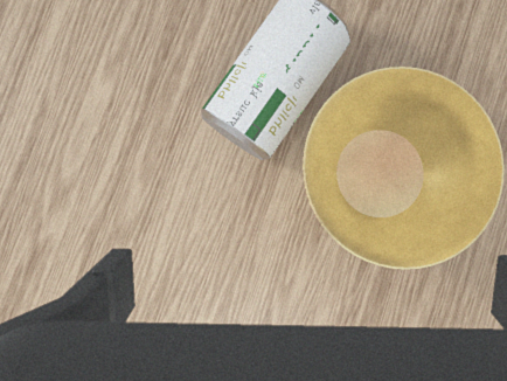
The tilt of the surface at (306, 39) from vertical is 78°.
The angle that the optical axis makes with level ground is 88°.
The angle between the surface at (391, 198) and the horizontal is 0°.
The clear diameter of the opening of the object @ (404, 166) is 14.3 centimetres.
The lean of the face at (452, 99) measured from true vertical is 15°.
